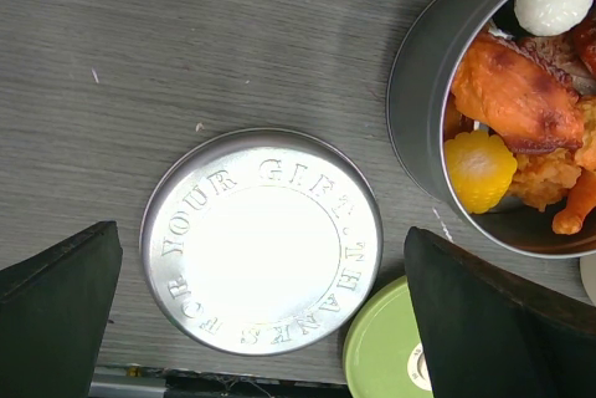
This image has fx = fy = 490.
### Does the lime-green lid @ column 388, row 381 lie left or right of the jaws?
right

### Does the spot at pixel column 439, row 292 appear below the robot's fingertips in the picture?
Yes.

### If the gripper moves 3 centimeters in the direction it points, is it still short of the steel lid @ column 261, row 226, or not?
Yes.

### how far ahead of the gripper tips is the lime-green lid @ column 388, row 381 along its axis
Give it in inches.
0.5

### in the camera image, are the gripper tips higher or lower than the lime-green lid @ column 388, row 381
Higher.

